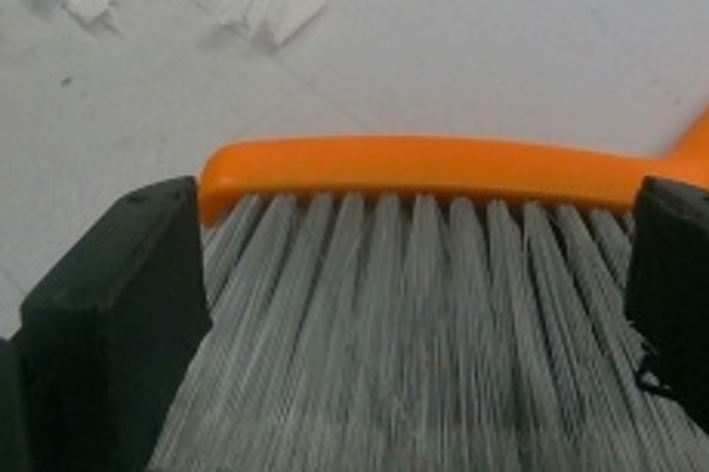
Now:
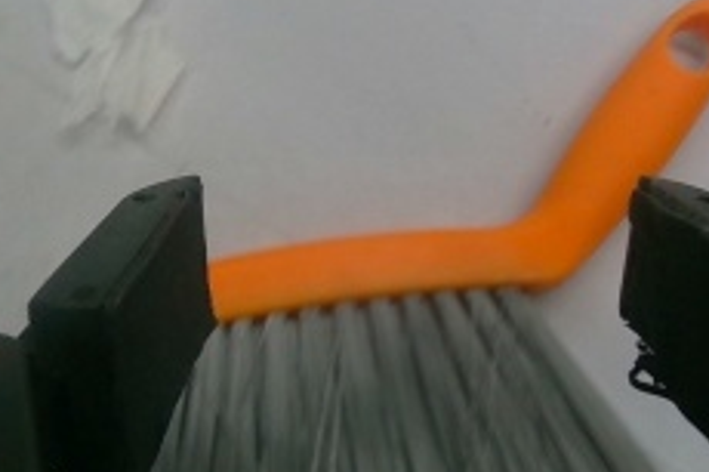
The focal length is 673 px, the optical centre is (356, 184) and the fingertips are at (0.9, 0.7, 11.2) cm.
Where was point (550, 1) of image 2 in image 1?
[687, 0]
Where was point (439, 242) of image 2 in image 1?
[536, 156]
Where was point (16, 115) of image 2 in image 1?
[165, 19]
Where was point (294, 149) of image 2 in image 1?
[418, 84]
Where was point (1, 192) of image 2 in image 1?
[137, 76]
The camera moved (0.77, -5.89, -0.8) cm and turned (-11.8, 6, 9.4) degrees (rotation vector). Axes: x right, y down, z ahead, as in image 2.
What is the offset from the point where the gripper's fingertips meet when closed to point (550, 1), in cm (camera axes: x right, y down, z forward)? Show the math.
In image 1: (687, 0)
Lens distortion: small
Without the rotation = (687, 0) rotated by (11.8, -6, -9.4) degrees = (582, -198)
Shift in y = -198 - 1 = -199 px
Pixels from centre = -198 - 184 = -382 px
Depth = (focal length * move down - pixels from centre * move ahead) / shift = (673 * (-5.89) - (-382) * (-0.8)) / (-199) = (-3963.97 - 305.6) / (-199) = -4269.57 / (-199) = 21.5 cm
Right of the camera = (x - centre x) * depth / focal length = (550 - 356) * 21.5 / 673 = 6.2 cm
Down from the camera = (y - centre y) * depth / focal length = (1 - 184) * 21.5 / 673 = -5.8 cm
From the fingertips = (right, down, depth) - fingertips = (6.2, -5.8, 21.5) - (0.9, 0.7, 11.2) = (5.3, -6.5, 10.3) cm
Would the fingertips close on that exact spot? no
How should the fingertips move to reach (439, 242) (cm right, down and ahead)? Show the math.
In image 1: (536, 156)
Lens distortion: small
Without the rotation = (536, 156) rotated by (11.8, -6, -9.4) degrees = (449, -7)
Shift in y = -7 - 242 = -249 px
Pixels from centre = -7 - 184 = -191 px
Depth = (focal length * move down - pixels from centre * move ahead) / shift = (673 * (-5.89) - (-191) * (-0.8)) / (-249) = (-3963.97 - 152.8) / (-249) = -4116.77 / (-249) = 16.5 cm
Right of the camera = (x - centre x) * depth / focal length = (439 - 356) * 16.5 / 673 = 2.0 cm
Down from the camera = (y - centre y) * depth / focal length = (242 - 184) * 16.5 / 673 = 1.4 cm
From the fingertips = (right, down, depth) - fingertips = (2.0, 1.4, 16.5) - (0.9, 0.7, 11.2) = (1.1, 0.7, 5.3) cm
Would the fingertips close on that exact spot? no
